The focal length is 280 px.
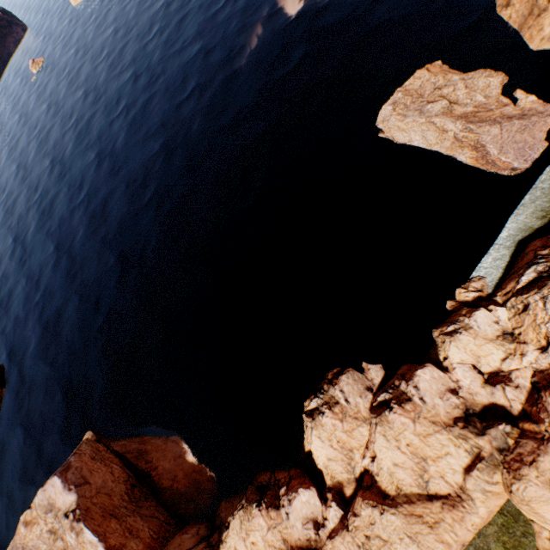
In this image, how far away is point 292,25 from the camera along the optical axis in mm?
39156

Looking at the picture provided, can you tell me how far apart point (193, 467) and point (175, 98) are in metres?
54.4

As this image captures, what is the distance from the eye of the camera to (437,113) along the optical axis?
2344cm

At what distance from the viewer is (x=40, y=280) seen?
165 ft

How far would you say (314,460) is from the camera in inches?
818

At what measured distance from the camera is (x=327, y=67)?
33.6 metres

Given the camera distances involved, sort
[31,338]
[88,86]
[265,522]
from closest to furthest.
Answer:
[265,522], [31,338], [88,86]

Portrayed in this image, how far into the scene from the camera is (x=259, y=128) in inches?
1410

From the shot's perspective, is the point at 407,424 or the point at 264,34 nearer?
the point at 407,424

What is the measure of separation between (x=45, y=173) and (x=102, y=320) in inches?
1958

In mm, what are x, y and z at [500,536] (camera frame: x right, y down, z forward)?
(12023, 13946, 14656)

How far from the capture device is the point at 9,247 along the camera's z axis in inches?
2395

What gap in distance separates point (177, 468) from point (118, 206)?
1553 inches

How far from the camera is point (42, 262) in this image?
52.0 metres

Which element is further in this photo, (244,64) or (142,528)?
(244,64)

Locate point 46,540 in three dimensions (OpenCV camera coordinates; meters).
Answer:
(-18.78, 21.90, 22.64)

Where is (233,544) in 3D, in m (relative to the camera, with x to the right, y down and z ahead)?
(-2.88, 18.61, 19.00)

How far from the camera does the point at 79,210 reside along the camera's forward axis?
5156 cm

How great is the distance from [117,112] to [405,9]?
53946mm

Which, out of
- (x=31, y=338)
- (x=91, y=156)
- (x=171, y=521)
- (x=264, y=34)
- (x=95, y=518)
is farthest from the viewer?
(x=91, y=156)

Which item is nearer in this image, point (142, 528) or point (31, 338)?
point (142, 528)

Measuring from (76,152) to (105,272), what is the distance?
120ft

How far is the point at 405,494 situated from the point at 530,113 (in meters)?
29.1
